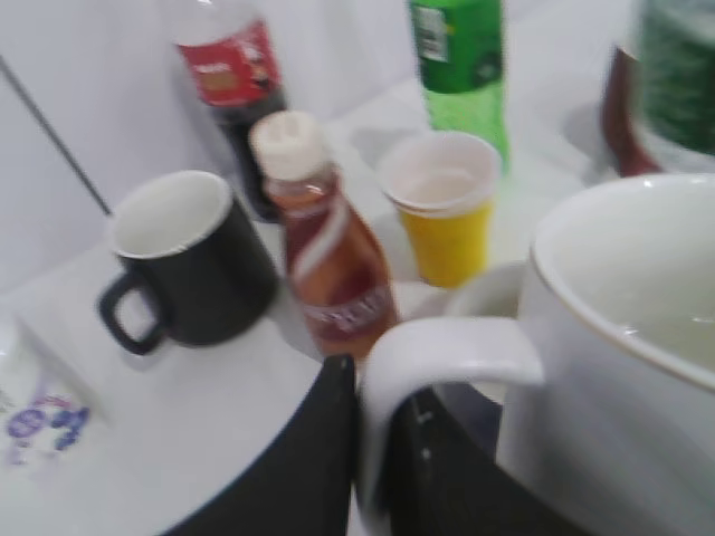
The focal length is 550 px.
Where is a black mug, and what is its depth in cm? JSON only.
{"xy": [183, 257], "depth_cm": 32.4}
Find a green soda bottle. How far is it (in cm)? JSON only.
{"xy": [458, 61], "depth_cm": 34.8}
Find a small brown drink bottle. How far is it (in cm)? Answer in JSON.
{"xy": [330, 246], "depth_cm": 27.6}
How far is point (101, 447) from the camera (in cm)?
33.7
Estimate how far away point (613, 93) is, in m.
0.398
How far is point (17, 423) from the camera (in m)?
0.298
